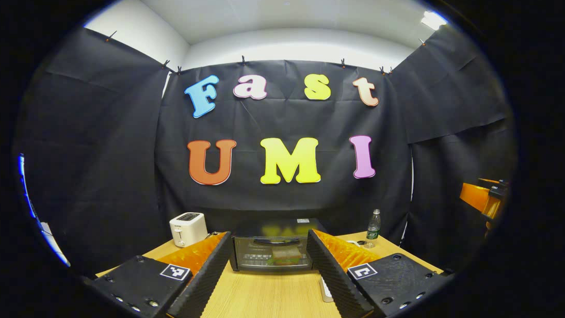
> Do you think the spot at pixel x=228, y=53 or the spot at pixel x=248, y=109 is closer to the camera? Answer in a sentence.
The spot at pixel x=248, y=109 sits closer.
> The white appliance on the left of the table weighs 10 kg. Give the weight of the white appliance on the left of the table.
10 kg
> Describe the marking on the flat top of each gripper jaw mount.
Each one carries a square black-and-white fiducial marker.
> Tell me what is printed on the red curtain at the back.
The curtain is black, not red, and it has letters hung on it.
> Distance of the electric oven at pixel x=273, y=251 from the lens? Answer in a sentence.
Its depth is about 478 millimetres.
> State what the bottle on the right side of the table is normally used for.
It is normally used for holding a drink such as water.
